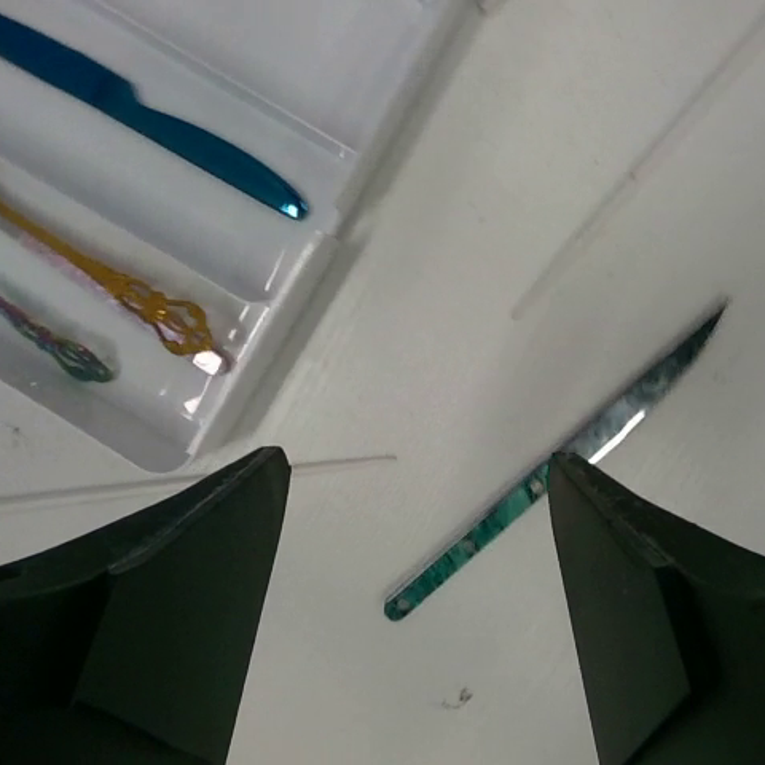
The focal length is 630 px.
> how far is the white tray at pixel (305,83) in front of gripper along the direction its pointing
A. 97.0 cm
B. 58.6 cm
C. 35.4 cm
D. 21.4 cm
D.
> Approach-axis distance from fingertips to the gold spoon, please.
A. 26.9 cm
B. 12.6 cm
B.
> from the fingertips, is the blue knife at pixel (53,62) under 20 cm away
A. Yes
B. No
B.
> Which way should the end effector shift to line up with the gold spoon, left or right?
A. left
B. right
A.
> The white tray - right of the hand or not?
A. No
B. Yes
A.
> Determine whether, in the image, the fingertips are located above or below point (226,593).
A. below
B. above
B.
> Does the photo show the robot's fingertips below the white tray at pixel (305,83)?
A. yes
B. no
A.
